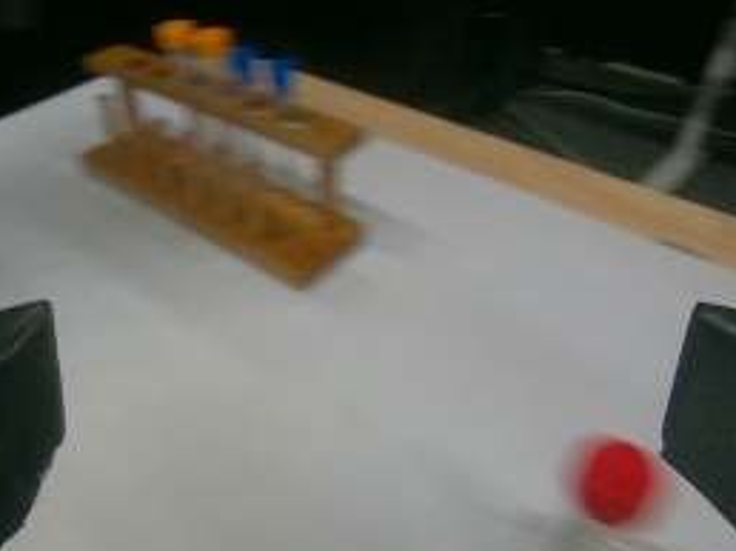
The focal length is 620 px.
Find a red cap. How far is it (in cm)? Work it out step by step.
Location: (611, 478)
Endpoints: (617, 438), (617, 526)
Span in the image = 526 - 438 = 88 px
Actual span ≈ 2.2 cm
Depth = focal length · actual span / span in the image = 620 · 2.2 / 88 = 15.5 cm
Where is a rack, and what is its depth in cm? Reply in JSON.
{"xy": [223, 164], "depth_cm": 39.5}
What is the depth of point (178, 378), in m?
0.345
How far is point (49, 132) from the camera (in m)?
0.566
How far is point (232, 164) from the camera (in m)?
0.398
